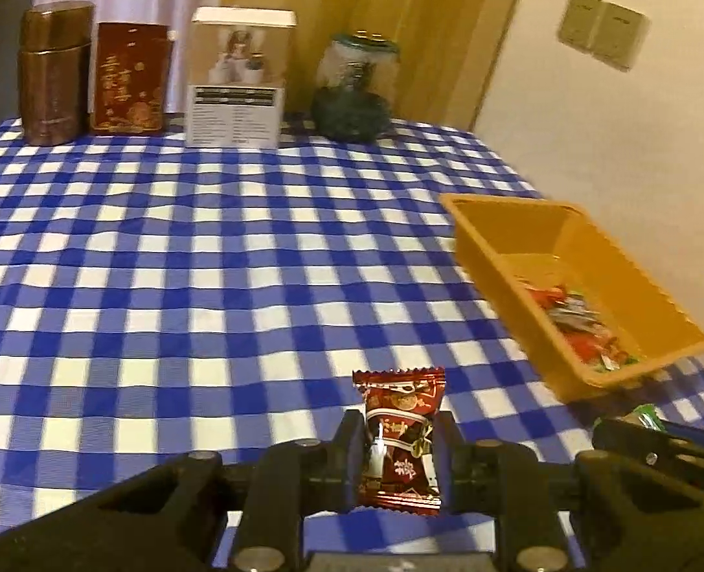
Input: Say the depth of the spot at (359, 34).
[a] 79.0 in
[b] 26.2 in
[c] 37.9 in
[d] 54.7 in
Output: b
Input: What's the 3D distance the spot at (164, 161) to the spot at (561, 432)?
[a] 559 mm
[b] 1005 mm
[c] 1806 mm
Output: a
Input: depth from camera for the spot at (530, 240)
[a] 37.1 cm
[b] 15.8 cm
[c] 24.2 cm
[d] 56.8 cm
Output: d
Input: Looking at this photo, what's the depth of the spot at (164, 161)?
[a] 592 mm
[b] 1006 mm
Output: a
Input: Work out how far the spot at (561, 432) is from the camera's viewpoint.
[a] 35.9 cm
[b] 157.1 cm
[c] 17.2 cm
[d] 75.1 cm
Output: a
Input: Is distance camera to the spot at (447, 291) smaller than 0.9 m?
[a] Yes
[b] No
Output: a
